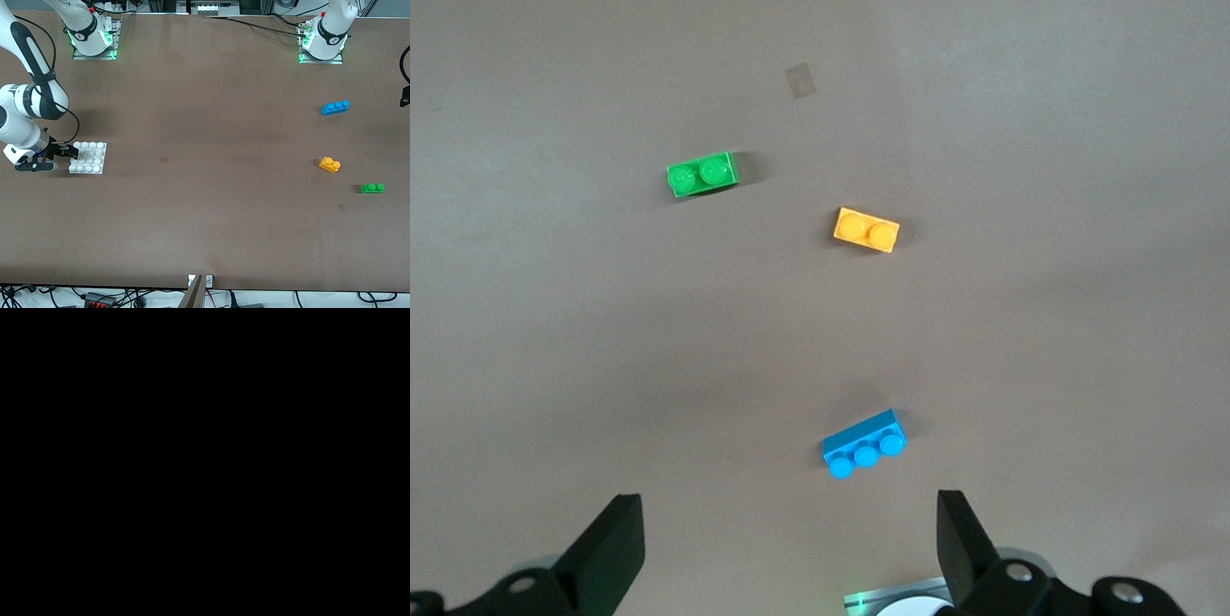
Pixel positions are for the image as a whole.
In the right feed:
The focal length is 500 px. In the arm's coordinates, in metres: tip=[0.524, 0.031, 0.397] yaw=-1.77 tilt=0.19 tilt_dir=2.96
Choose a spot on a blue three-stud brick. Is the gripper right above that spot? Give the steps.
Blue three-stud brick: at (865, 443)
Spot straight below the gripper: (813, 271)
Offset right in the image ~ 0.055 m
Offset up in the image ~ -0.190 m
Image right, in the arm's axes = (cos(yaw), sin(yaw)) = (cos(-1.77), sin(-1.77)) = (-0.198, -0.980)
Image up, in the arm's axes = (-sin(yaw), cos(yaw)) = (0.980, -0.198)
Move = offset right * image right + offset up * image up = 0.055 * (-0.198, -0.980) + (-0.190) * (0.980, -0.198) = (-0.197, -0.016) m
Goal = tip + move = (0.524, 0.031) + (-0.197, -0.016) = (0.327, 0.015) m
Length of the move = sqrt((-0.197)**2 + (-0.016)**2) = 0.198 m
Lined up (within 0.02 m)? 0.198 >= 0.02, so no
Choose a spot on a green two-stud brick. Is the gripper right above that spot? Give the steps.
Green two-stud brick: at (705, 174)
Spot straight below the gripper: (813, 271)
Offset right in the image ~ -0.098 m
Offset up in the image ~ 0.108 m
Image right, in the arm's axes = (cos(yaw), sin(yaw)) = (cos(-1.77), sin(-1.77)) = (-0.198, -0.980)
Image up, in the arm's axes = (-sin(yaw), cos(yaw)) = (0.980, -0.198)
Move = offset right * image right + offset up * image up = -0.098 * (-0.198, -0.980) + 0.108 * (0.980, -0.198) = (0.125, 0.075) m
Goal = tip + move = (0.524, 0.031) + (0.125, 0.075) = (0.649, 0.106) m
Length of the move = sqrt(0.125**2 + 0.075**2) = 0.146 m
Lined up (within 0.02 m)? 0.146 >= 0.02, so no
